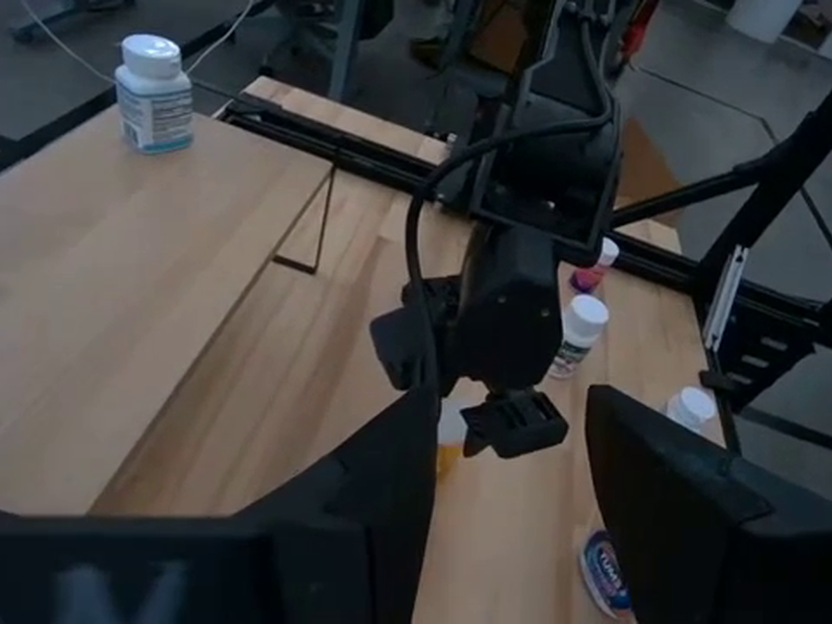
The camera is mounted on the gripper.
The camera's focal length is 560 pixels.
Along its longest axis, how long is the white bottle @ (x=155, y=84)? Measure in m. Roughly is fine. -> Tip to tip, the white bottle @ (x=155, y=84) measures about 0.09m.
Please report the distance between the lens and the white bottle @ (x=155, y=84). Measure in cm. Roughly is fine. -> From the viewpoint of this photo, the white bottle @ (x=155, y=84) is 44cm away.
